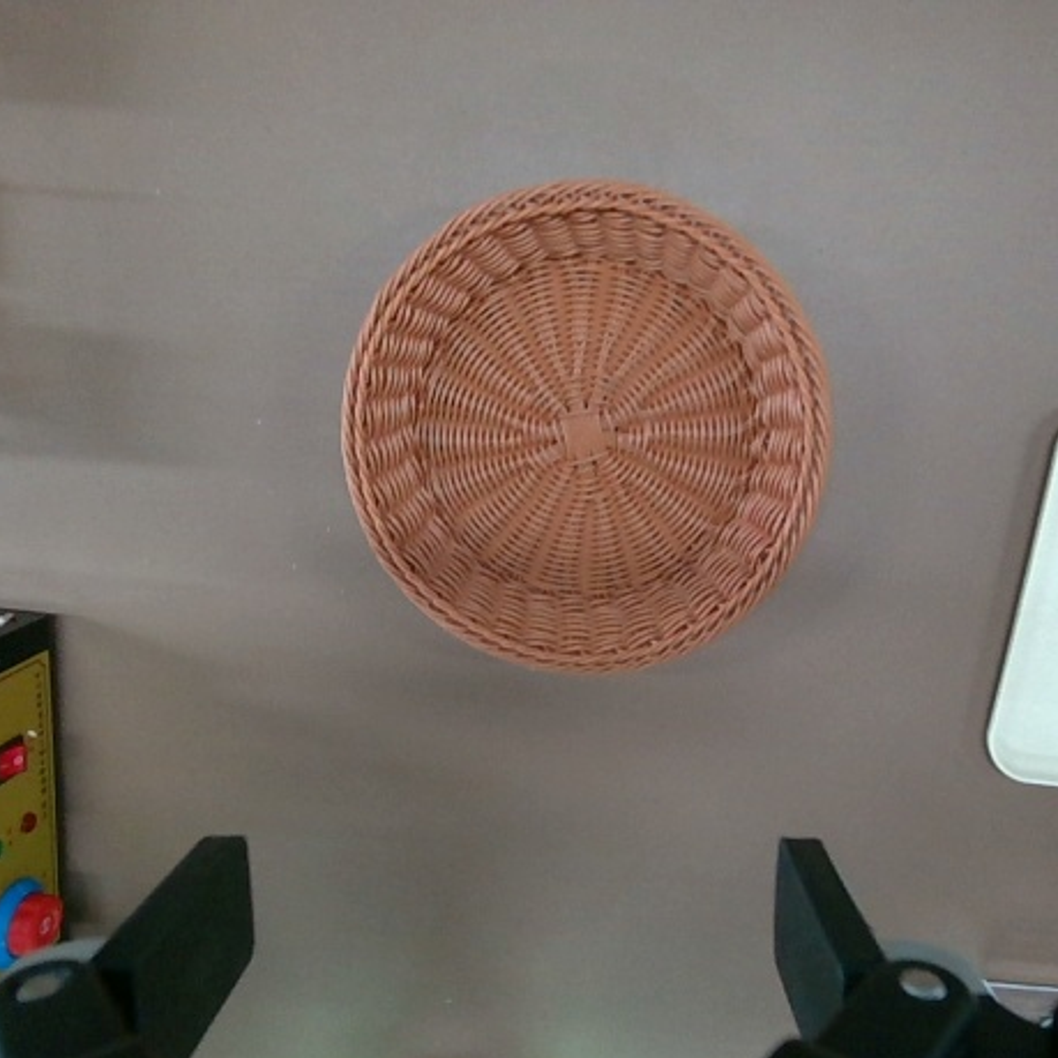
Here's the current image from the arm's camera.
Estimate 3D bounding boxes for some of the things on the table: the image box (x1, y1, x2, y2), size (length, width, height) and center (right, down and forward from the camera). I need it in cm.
round wicker basket: [343, 180, 830, 673], [28.3, 28.2, 5.4], [3.4, -5.8, 56.4] cm

